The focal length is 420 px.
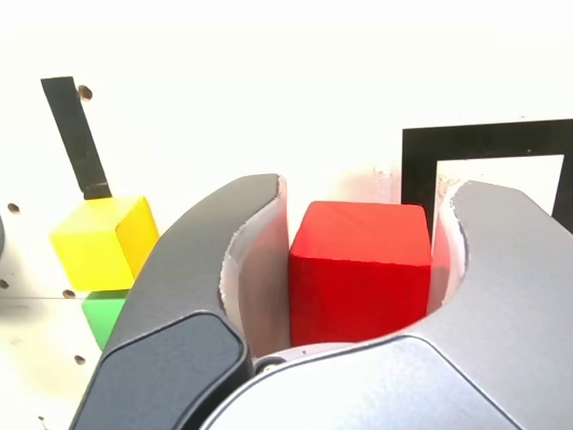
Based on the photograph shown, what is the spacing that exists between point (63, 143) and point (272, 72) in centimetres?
13.0

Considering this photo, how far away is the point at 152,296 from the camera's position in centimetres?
7.9

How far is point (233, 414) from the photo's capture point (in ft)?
0.18

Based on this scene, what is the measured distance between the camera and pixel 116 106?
22.8 cm

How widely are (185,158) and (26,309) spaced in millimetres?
187

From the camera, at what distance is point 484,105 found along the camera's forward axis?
20.4cm

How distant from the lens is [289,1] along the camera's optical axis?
7.66 inches

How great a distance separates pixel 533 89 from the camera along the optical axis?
19.7 cm

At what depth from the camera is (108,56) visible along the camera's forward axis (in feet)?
0.71

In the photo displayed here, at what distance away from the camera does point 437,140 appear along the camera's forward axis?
0.702 ft

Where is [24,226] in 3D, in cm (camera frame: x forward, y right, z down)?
(27.4, -17.3, 0.8)

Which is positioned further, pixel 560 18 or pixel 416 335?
pixel 560 18

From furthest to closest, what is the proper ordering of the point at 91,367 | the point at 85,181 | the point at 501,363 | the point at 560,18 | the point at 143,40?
the point at 91,367 → the point at 85,181 → the point at 143,40 → the point at 560,18 → the point at 501,363

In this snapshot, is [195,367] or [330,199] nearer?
[195,367]

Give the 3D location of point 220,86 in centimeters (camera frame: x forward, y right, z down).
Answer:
(21.6, -3.4, -6.6)

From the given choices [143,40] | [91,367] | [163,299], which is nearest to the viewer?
[163,299]

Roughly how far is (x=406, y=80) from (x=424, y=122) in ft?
0.07

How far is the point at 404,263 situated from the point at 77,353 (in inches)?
12.05

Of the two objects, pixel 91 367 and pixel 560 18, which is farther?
pixel 91 367

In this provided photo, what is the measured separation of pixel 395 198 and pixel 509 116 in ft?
0.23

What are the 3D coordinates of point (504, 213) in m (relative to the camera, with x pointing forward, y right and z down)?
(0.086, 0.045, 0.000)

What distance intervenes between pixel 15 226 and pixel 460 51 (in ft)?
0.94

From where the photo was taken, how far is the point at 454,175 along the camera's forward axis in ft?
0.73
